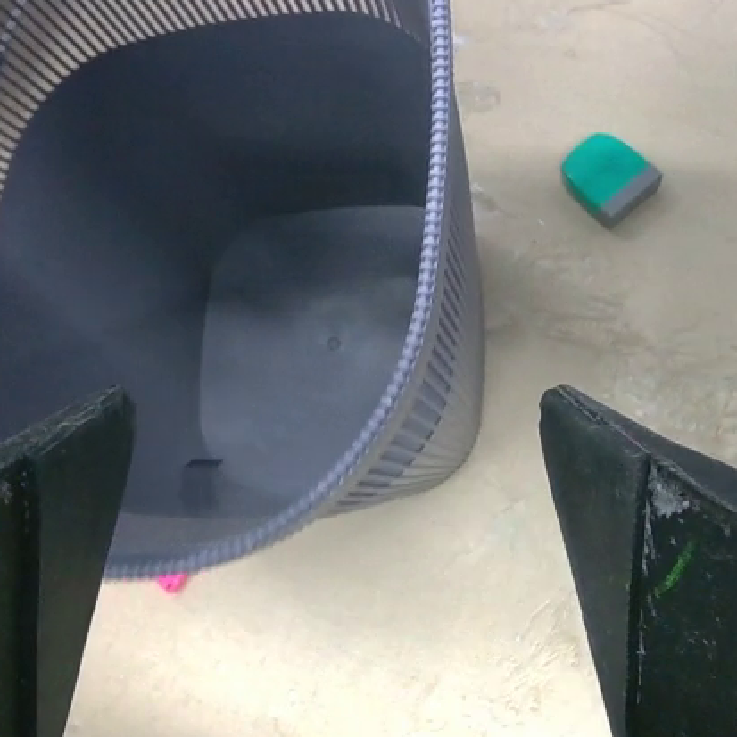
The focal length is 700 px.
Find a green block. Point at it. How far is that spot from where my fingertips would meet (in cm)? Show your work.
Where the fingertips would meet: at (336, 401), depth ≈ 15.0 cm
Green block: at (609, 179), depth ≈ 43.4 cm
Ahead = object depth − fingertip depth = 43.4 − 15.0 = 28.4 cm
Right of the fingertips ≈ 16.7 cm
Down from the fingertips ≈ -10.8 cm
Total distance = √(ahead² + right² + down²) = √(28.4² + 16.7² + (-10.8)²) = 34.7 cm
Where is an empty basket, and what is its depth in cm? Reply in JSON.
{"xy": [259, 300], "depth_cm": 47.6}
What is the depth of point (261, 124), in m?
0.396
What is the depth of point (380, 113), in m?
0.370
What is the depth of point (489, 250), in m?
0.468
